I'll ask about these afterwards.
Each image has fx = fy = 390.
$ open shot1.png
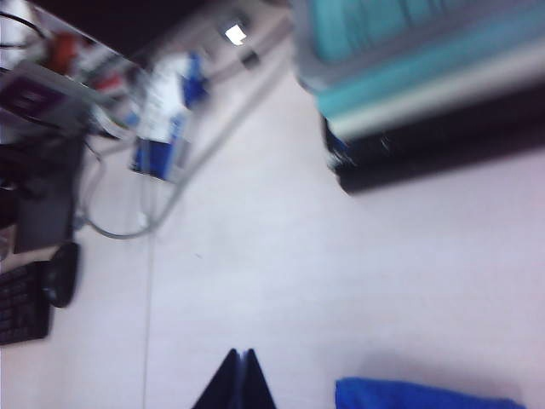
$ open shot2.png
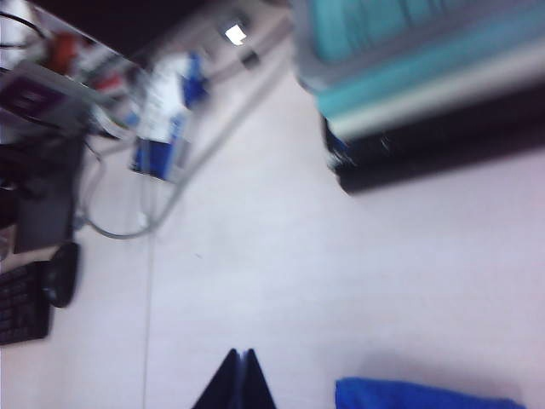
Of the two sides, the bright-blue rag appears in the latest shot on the right.
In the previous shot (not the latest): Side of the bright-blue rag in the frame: right.
